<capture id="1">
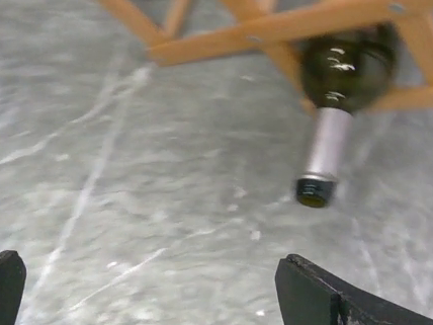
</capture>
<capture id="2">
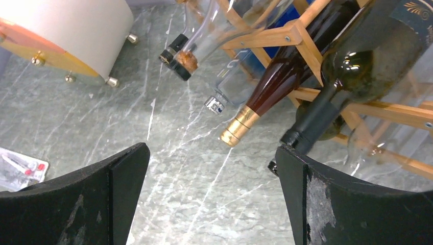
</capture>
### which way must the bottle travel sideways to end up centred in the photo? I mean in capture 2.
left

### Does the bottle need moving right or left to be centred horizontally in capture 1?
left

